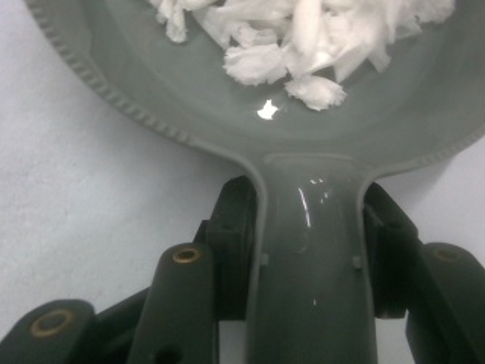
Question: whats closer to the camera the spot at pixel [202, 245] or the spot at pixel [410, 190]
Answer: The spot at pixel [202, 245].

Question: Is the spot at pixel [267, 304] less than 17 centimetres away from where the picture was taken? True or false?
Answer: True.

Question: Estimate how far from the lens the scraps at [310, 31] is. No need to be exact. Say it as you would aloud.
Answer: Ten centimetres.

